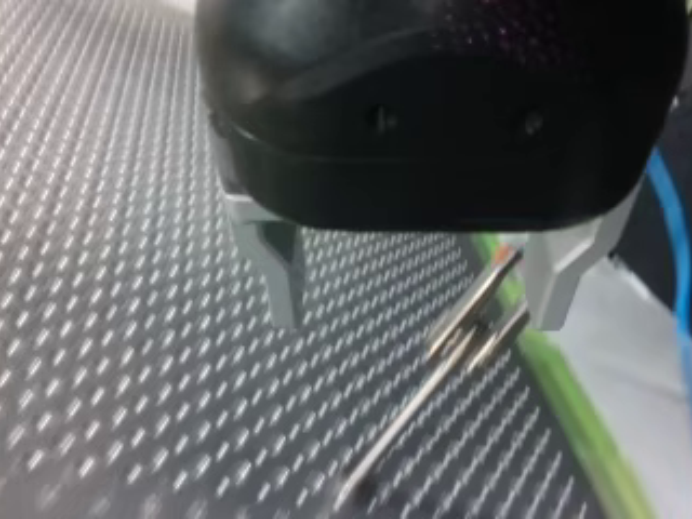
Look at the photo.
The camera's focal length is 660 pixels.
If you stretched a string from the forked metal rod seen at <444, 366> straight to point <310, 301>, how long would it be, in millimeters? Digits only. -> 179
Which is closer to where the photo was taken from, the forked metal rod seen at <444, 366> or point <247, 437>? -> forked metal rod seen at <444, 366>
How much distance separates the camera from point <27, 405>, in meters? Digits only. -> 0.290
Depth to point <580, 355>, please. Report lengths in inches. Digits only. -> 23.0
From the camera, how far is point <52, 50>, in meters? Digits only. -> 0.563
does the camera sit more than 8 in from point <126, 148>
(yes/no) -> yes
